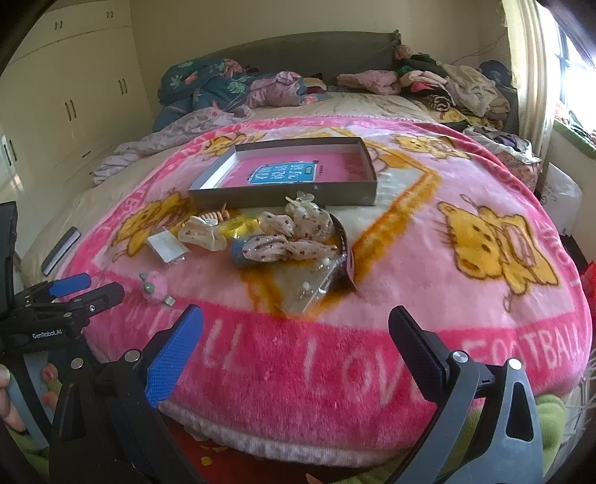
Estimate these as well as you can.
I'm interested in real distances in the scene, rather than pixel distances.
Say how far pixel x=315, y=171 is from pixel x=370, y=303. Reply in plain English.
The distance is about 28.2 cm.
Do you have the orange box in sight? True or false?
False.
For pixel x=207, y=101 and the pink blanket @ x=447, y=261, which is farther from the camera? Reply in plain English.
Pixel x=207, y=101, I'd say.
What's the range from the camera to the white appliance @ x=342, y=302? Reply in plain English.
There isn't a white appliance in this view.
Give a pixel on the fuzzy pink clip, and its distance along the optical axis in cm.
x=157, y=285, 23.2 cm
